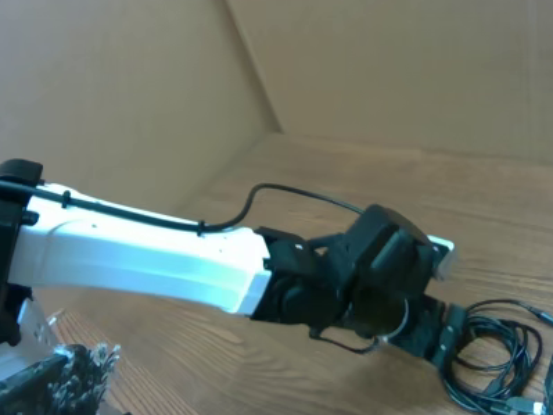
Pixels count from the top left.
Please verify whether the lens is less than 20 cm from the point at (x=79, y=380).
yep
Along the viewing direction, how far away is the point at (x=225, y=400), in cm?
about 66.2 cm
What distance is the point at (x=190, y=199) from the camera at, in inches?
about 46.5 in
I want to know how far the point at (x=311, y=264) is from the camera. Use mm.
about 415 mm
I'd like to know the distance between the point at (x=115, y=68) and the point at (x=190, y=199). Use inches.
about 13.8 in
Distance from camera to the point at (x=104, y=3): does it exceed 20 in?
yep
